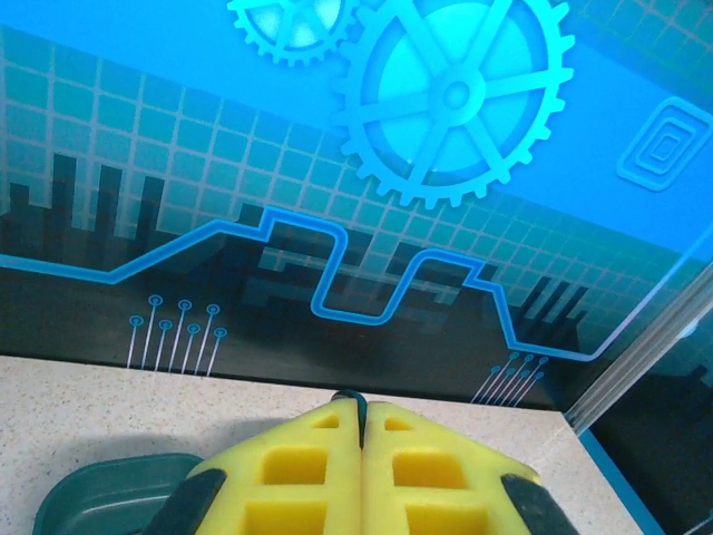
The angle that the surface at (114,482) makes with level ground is 81°.
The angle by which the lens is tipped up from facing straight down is 61°.
